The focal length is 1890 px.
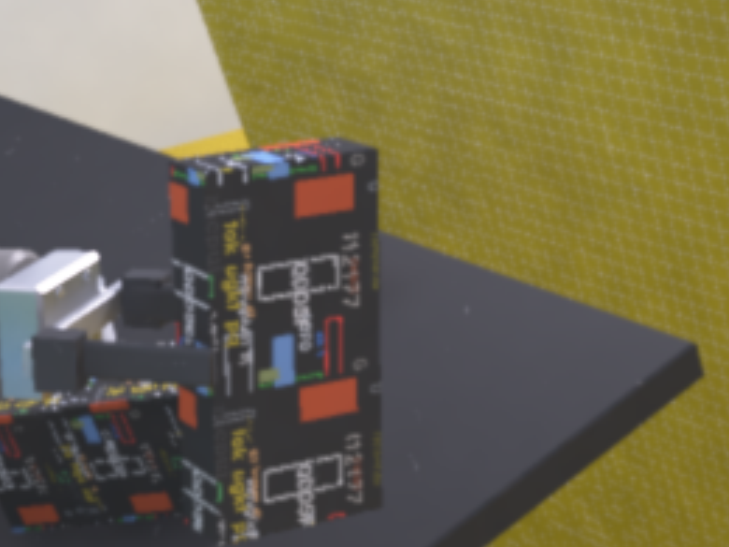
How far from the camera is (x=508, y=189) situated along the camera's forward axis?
6.211 feet

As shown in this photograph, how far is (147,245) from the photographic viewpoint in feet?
5.249

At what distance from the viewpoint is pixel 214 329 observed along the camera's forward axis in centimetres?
88.5

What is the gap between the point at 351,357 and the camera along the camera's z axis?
93.0cm

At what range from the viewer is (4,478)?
1.264 meters

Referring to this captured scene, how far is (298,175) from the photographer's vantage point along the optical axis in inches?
35.11

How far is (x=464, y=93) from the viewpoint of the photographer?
1.864 meters

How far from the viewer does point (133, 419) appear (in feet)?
3.979

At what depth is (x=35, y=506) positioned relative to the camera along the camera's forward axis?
1.273 m
